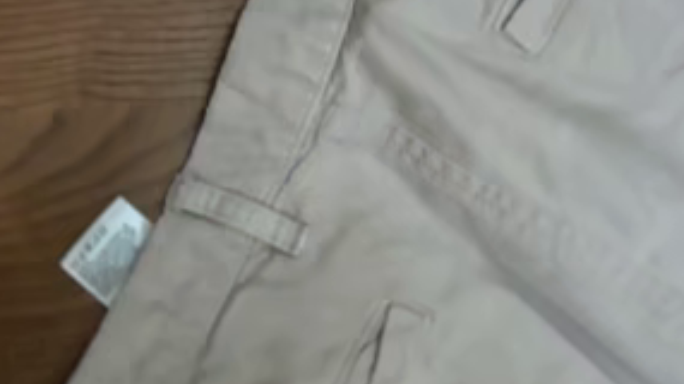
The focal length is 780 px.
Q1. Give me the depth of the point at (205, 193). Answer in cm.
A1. It's roughly 30.8 centimeters from the lens.

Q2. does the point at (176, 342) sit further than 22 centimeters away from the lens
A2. yep

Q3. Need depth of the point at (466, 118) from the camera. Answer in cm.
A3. Close to 32.8 centimeters.

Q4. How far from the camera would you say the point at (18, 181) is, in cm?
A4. It's roughly 29.5 centimeters from the lens.

